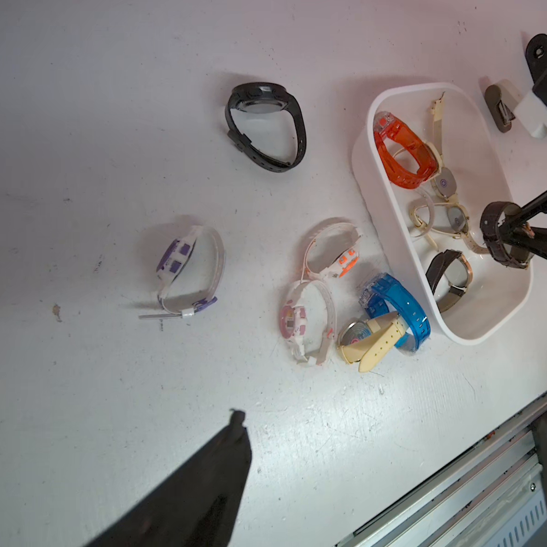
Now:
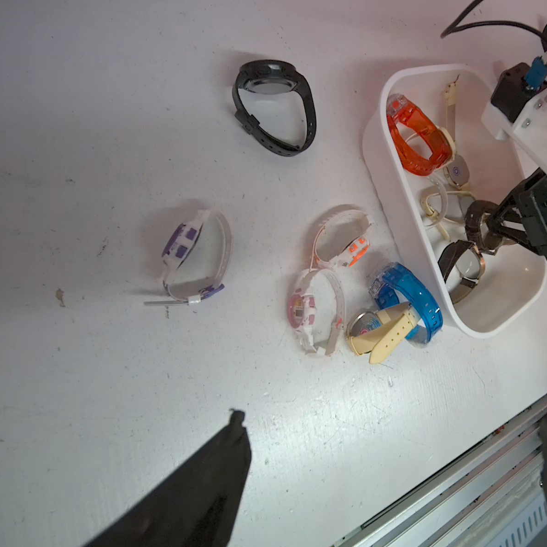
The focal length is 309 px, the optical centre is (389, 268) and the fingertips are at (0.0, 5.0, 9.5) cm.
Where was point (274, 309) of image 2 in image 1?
[266, 320]
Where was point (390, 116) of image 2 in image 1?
[377, 133]
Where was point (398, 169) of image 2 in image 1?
[386, 183]
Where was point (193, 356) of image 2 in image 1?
[187, 368]
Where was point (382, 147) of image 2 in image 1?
[370, 162]
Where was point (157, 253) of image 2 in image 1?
[152, 268]
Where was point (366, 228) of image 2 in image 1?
[356, 240]
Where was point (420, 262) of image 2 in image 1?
[408, 272]
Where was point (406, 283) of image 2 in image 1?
[394, 293]
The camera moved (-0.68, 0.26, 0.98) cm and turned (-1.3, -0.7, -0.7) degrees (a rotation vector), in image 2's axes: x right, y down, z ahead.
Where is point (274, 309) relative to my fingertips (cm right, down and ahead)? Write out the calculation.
Match in image 1: (266, 320)
Lens distortion: small
Corrected for the turn = (266, 320) rotated by (1.3, 0.7, 0.7) degrees = (270, 311)
Parallax in x = 270 - 274 = -4 px, too small to triangulate
Depth ≈ 26.0 cm
Right of the camera ≈ -9.7 cm
Down from the camera ≈ 3.2 cm
From the fingertips = (right, down, depth) - fingertips = (-9.7, 3.2, 26.0) - (0.0, 5.0, 9.5) = (-9.7, -1.8, 16.5) cm
If I closed now, would that point be between the fingertips? no
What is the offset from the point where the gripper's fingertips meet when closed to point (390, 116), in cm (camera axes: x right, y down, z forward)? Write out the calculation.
Match in image 1: (377, 133)
Lens distortion: small
Corrected for the turn = (377, 133) rotated by (1.3, 0.7, 0.7) degrees = (382, 125)
Parallax in y = 125 - 116 = 9 px, too small to triangulate
Depth ≈ 28.6 cm
Right of the camera ≈ 0.0 cm
Down from the camera ≈ -13.2 cm
From the fingertips = (right, down, depth) - fingertips = (0.0, -13.2, 28.6) - (0.0, 5.0, 9.5) = (0.0, -18.2, 19.1) cm
If I closed now, would that point be between the fingertips? no
